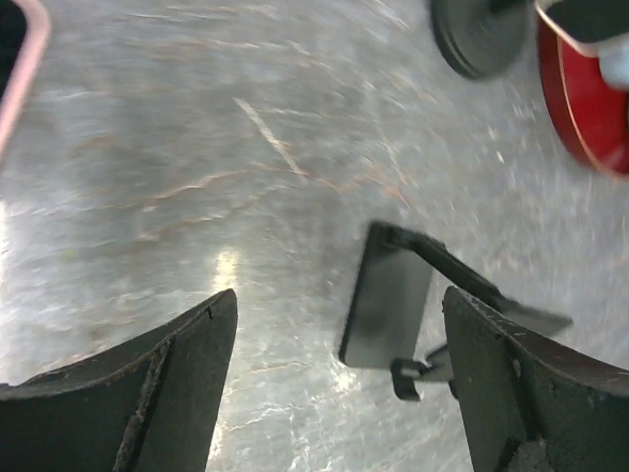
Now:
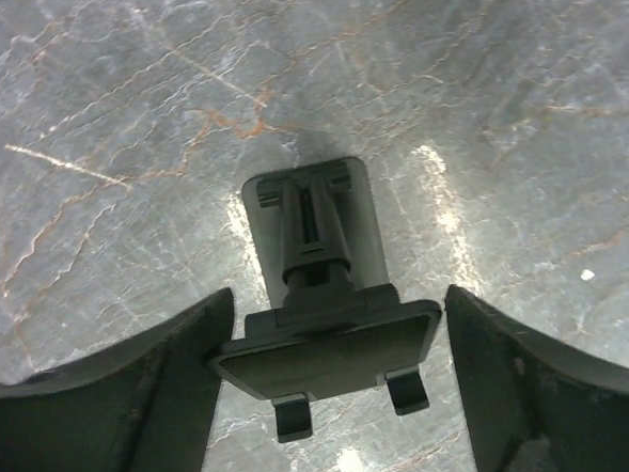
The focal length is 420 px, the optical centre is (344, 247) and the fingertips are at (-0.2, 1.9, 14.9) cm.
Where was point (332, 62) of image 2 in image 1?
[441, 180]
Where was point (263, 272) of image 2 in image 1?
[356, 286]
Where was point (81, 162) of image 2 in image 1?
[283, 145]
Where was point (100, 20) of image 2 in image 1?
[348, 73]
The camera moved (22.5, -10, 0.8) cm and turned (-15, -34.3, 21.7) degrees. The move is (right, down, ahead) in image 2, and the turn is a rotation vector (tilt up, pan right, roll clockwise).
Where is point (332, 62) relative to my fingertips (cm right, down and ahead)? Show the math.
Match in image 1: (441, 180)
Lens distortion: small
Without the rotation = (441, 180) rotated by (15, 34.3, -21.7) degrees = (741, -115)
Parallax in x = 741 - 332 = 409 px
Pixels from centre = 741 - 344 = 397 px
Depth = (focal length * move right - pixels from centre * move ahead) / parallax = (420 * 22.5 - 397 * 0.8) / 409 = (9450 - 317.6) / 409 = 9132.4 / 409 = 22.3 cm
Right of the camera = (x - centre x) * depth / focal length = (332 - 344) * 22.3 / 420 = -0.6 cm
Down from the camera = (y - centre y) * depth / focal length = (62 - 247) * 22.3 / 420 = -9.8 cm
From the fingertips = (right, down, depth) - fingertips = (-0.6, -9.8, 22.3) - (-0.2, 1.9, 14.9) = (-0.4, -11.7, 7.4) cm
Between the fingers? no
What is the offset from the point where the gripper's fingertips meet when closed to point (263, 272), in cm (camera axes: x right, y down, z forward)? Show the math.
Match in image 1: (356, 286)
Lens distortion: small
Without the rotation = (356, 286) rotated by (15, 34.3, -21.7) degrees = (639, 104)
Parallax in x = 639 - 263 = 376 px
Pixels from centre = 639 - 344 = 295 px
Depth = (focal length * move right - pixels from centre * move ahead) / parallax = (420 * 22.5 - 295 * 0.8) / 376 = (9450 - 236) / 376 = 9214 / 376 = 24.5 cm
Right of the camera = (x - centre x) * depth / focal length = (263 - 344) * 24.5 / 420 = -4.7 cm
Down from the camera = (y - centre y) * depth / focal length = (272 - 247) * 24.5 / 420 = 1.5 cm
From the fingertips = (right, down, depth) - fingertips = (-4.7, 1.5, 24.5) - (-0.2, 1.9, 14.9) = (-4.5, -0.4, 9.6) cm
Between the fingers? no
